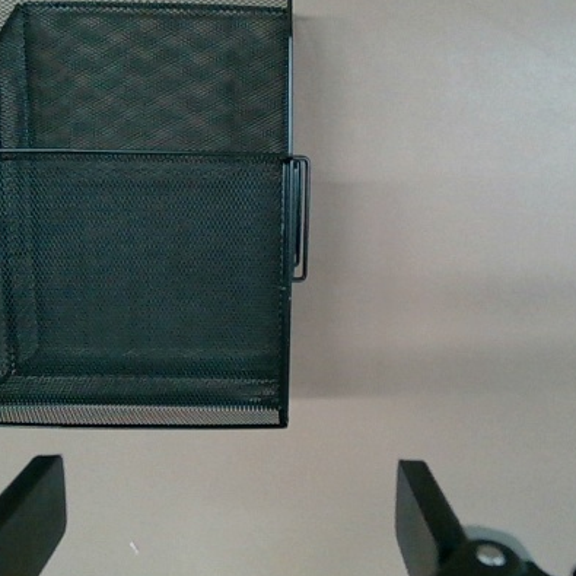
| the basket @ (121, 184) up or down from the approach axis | Up. |
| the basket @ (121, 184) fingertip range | 16.1 in. |
